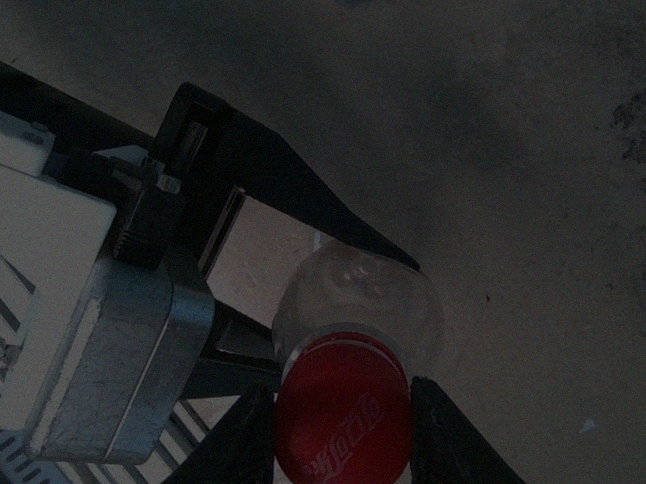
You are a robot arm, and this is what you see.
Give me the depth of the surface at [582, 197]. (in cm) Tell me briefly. Roughly 32.3cm from the viewpoint.
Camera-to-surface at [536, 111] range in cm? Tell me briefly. Depth: 32.1cm.
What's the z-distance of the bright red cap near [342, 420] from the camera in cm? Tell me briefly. Its depth is about 8.8cm.
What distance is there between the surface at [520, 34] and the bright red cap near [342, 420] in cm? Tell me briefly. approx 32.2cm
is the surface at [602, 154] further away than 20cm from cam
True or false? true
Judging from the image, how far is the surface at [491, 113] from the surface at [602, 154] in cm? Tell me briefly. approx 8.5cm
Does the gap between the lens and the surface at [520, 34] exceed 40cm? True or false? false
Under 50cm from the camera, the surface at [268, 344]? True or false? true
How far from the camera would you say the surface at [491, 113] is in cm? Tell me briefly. The depth is 32.3cm.
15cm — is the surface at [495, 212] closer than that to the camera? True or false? false
